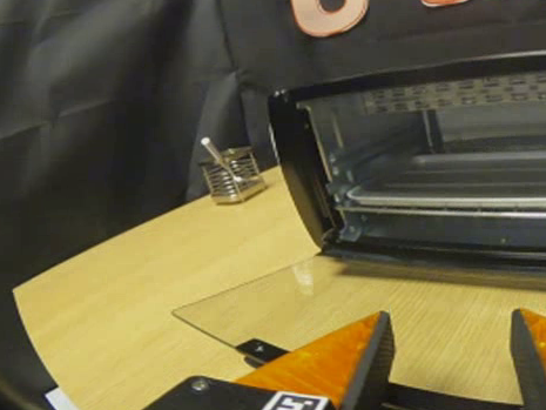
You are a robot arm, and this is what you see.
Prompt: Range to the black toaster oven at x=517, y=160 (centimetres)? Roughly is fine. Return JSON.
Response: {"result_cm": 31}

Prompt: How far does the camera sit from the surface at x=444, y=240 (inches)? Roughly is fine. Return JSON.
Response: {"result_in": 11}

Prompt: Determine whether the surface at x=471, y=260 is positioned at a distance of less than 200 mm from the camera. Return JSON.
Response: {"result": false}

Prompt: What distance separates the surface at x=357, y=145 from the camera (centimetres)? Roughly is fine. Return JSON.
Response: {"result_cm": 36}

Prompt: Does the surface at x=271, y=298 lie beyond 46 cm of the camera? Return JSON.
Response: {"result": false}

